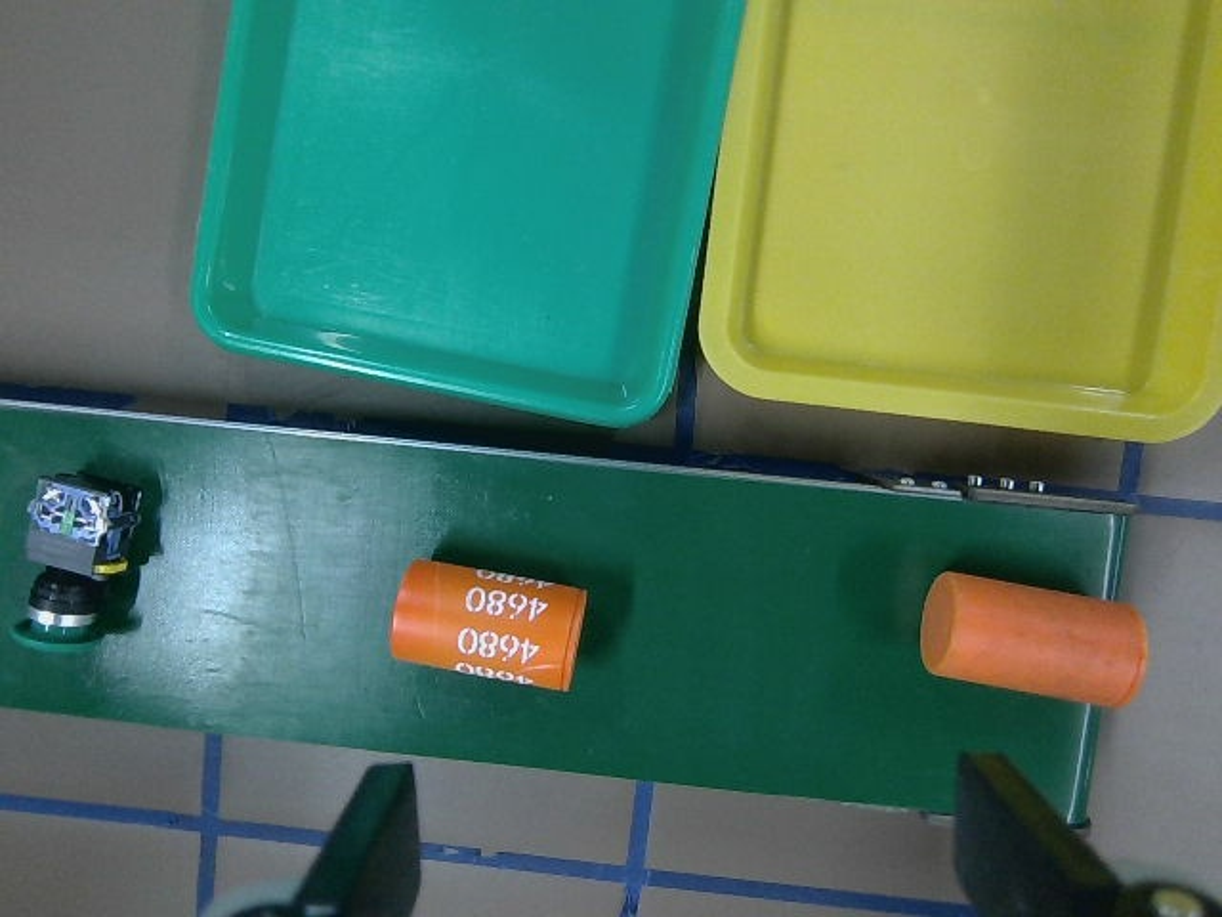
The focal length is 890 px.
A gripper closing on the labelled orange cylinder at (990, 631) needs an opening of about 1.8 inches.
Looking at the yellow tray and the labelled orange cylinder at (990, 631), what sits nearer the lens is the labelled orange cylinder.
